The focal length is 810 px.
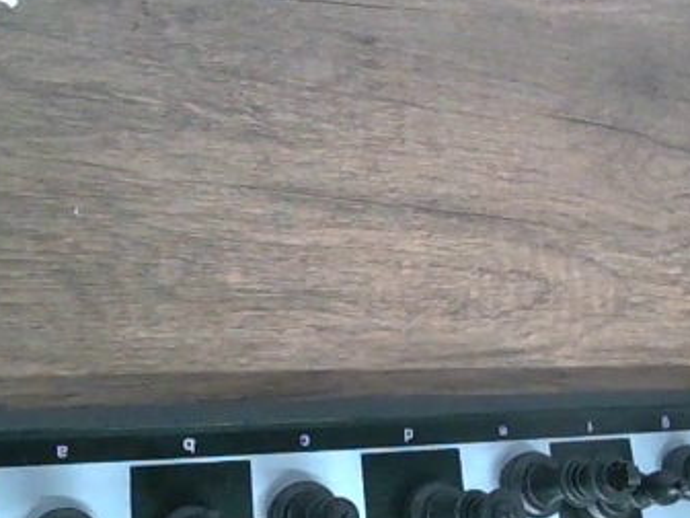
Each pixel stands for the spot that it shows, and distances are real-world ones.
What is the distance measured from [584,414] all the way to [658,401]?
3.1cm

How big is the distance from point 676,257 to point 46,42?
0.24 metres

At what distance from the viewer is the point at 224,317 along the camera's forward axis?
236 mm

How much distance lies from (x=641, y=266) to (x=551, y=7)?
110 millimetres

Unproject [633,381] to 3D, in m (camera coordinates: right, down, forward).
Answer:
(0.103, 0.044, 0.288)

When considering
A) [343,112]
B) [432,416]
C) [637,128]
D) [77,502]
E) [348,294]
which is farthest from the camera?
[637,128]

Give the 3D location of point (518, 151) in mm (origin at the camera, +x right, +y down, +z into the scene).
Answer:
(63, -39, 300)

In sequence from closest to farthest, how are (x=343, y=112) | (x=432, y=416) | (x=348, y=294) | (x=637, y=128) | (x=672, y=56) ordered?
1. (x=432, y=416)
2. (x=348, y=294)
3. (x=343, y=112)
4. (x=637, y=128)
5. (x=672, y=56)

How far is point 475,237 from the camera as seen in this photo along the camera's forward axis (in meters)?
0.28

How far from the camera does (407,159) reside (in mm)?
279

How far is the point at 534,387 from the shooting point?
271 mm

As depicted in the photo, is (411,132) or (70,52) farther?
(411,132)

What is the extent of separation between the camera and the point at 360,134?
275mm

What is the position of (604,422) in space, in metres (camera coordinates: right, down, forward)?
(0.083, 0.052, 0.257)

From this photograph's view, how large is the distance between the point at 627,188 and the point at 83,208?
0.666 ft

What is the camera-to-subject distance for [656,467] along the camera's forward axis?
0.26 meters

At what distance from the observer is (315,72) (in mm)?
276

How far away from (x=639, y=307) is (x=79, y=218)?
20.0 centimetres

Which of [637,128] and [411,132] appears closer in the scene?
[411,132]

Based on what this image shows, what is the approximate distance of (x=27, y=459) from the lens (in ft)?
0.62

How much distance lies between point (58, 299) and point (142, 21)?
0.10 m

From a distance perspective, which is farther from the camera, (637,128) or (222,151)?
(637,128)

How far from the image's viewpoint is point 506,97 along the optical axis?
30.5 cm
